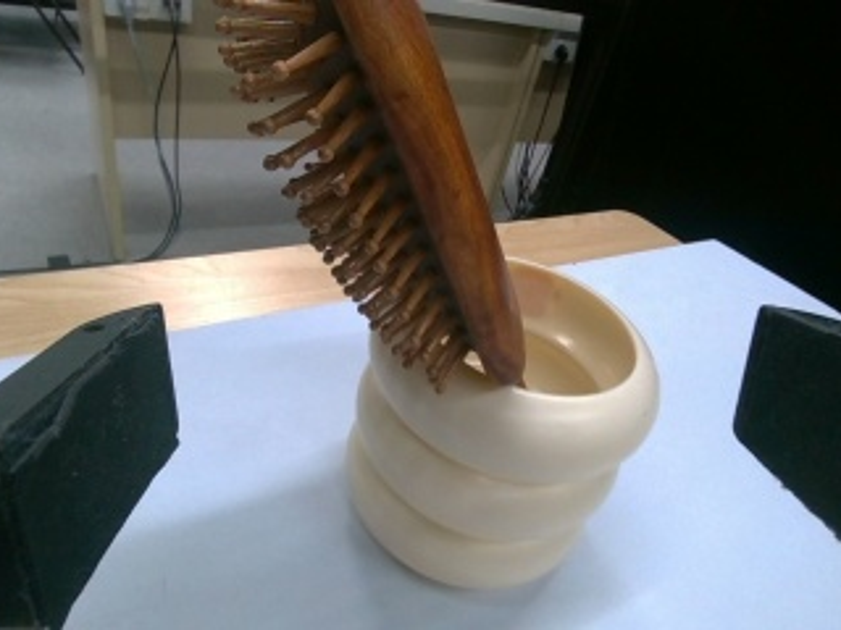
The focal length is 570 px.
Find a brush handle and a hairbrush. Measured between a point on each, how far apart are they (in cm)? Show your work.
Brush handle: at (395, 59), depth ≈ 9.4 cm
Hairbrush: at (337, 56), depth ≈ 10.2 cm
Offset across the image ≈ 1.1 cm
Depth offset = 10.2 - 9.4 = 0.8 cm
Distance = sqrt(offset across the image^2 + depth offset^2) = sqrt(1.1^2 + 0.8^2) = 1.4 cm
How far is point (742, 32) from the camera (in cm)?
100.7
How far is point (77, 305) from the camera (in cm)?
33.7
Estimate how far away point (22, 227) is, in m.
1.599
